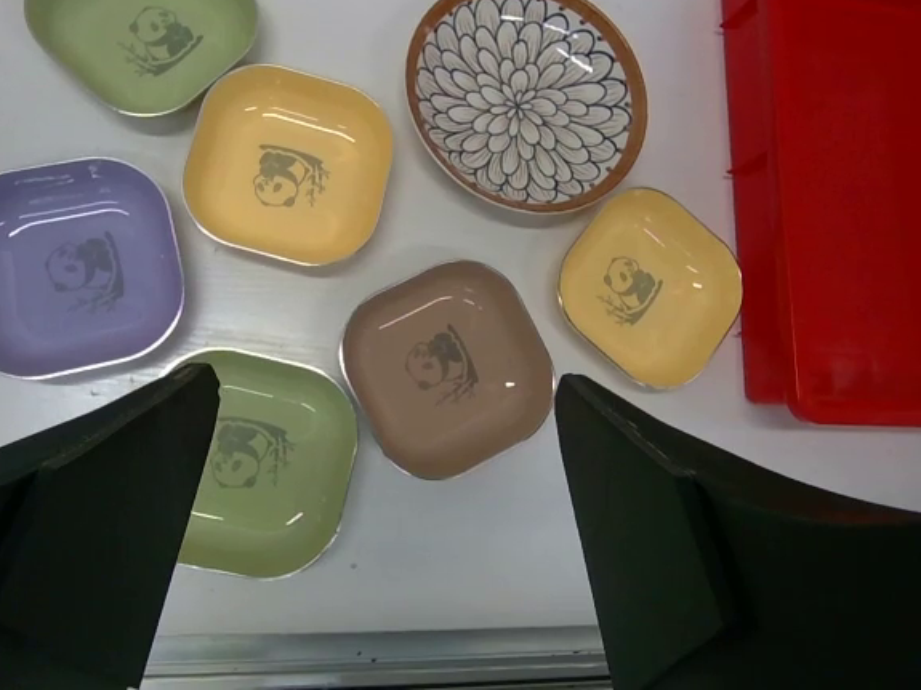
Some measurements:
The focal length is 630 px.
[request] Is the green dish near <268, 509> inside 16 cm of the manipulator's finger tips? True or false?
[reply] false
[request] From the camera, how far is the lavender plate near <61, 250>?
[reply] Looks like 44.4 cm.
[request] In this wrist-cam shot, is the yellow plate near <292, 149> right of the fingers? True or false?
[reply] false
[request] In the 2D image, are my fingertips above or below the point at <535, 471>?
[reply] The fingertips appear above the point at <535, 471> in the 2D image.
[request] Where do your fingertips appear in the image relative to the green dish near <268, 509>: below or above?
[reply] In the image, the fingertips are above the green dish near <268, 509>.
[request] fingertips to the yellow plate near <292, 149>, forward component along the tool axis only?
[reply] The yellow plate near <292, 149>: 32.5 cm.
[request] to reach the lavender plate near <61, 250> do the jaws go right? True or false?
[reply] false
